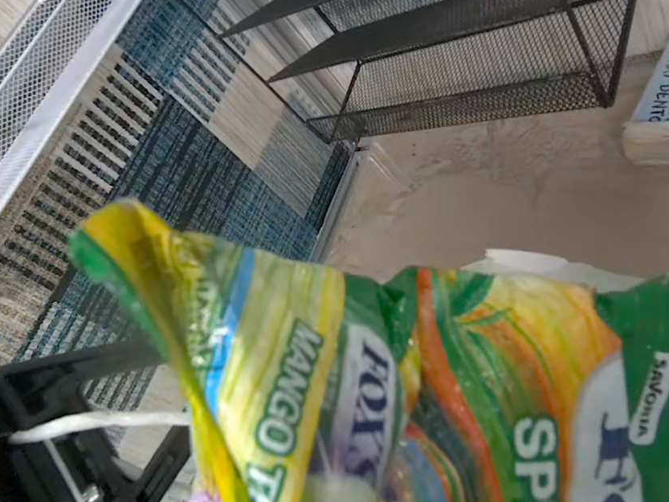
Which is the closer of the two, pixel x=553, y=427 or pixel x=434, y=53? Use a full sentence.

Of the two, pixel x=553, y=427 and pixel x=434, y=53, the one nearest the camera is pixel x=553, y=427.

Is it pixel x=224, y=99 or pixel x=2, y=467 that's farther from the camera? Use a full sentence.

Of the two, pixel x=224, y=99 and pixel x=2, y=467, the farther is pixel x=224, y=99.

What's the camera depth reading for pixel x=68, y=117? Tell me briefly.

The camera's distance to pixel x=68, y=117 comes out to 55.1 centimeters.

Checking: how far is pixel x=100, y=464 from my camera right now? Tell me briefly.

The depth of pixel x=100, y=464 is 16.5 centimeters.

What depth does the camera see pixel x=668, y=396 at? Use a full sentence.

Relative to the camera, pixel x=668, y=396 sits at a depth of 11.7 centimeters.

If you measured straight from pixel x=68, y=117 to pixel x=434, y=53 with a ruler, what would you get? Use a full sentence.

The actual distance between pixel x=68, y=117 and pixel x=434, y=53 is close to 40.3 centimeters.

